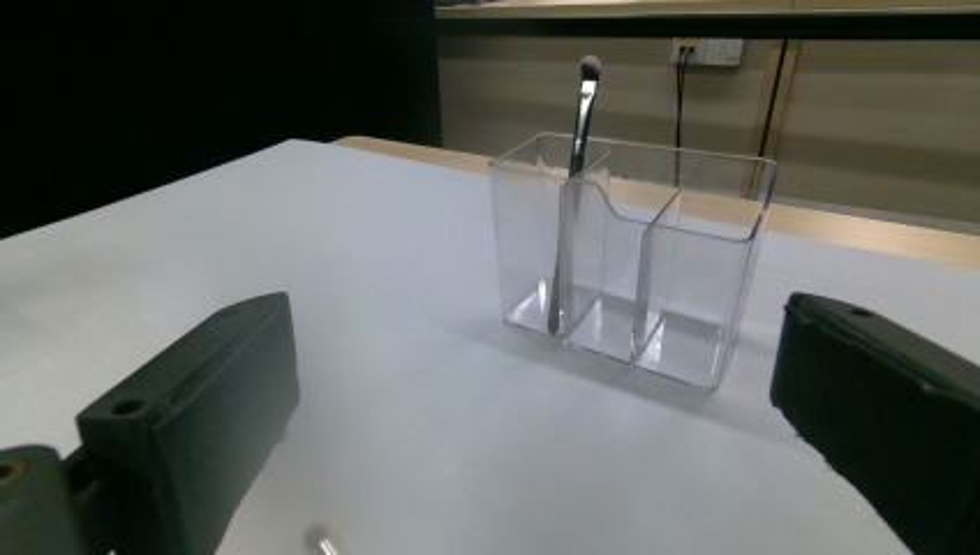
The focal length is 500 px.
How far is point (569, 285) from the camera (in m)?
0.264
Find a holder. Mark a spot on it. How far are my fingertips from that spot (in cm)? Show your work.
Where the fingertips would meet: pixel (528, 305), depth ≈ 11.2 cm
Holder: pixel (627, 237), depth ≈ 22.9 cm
Ahead = object depth − fingertip depth = 22.9 − 11.2 = 11.7 cm
Right of the fingertips ≈ 5.4 cm
Down from the fingertips ≈ -2.4 cm
Distance = √(ahead² + right² + down²) = √(11.7² + 5.4² + (-2.4)²) = 13.1 cm
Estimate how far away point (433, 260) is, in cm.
37.9
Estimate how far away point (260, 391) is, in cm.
7.6
